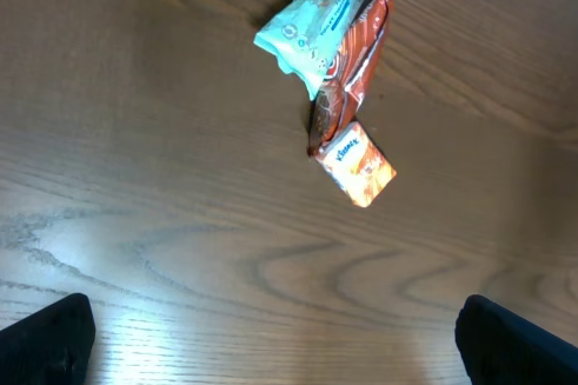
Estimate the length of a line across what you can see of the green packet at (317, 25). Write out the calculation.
Real size: about 5.8 cm
Opposite edges: (285, 8), (342, 39)
Apparent size = sqrt((342 - 285)^2 + (39 - 8)^2) = 65 px
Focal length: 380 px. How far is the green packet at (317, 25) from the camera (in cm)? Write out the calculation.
Distance = focal length * real size / apparent size = 380 * 5.8 / 65 = 33.9 cm
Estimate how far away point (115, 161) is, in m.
0.326
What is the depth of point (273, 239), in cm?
38.8
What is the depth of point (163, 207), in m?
0.345
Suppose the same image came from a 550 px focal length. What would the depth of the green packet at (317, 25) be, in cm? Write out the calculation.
Distance = focal length * real size / apparent size = 550 * 5.8 / 65 = 49.1 cm
